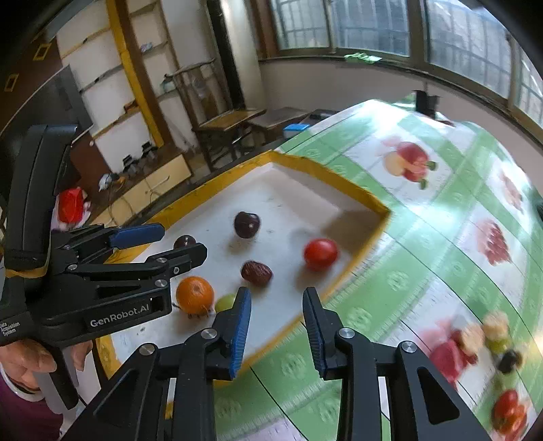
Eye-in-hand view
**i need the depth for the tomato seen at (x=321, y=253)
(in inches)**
7

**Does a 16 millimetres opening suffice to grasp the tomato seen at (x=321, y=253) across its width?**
No.

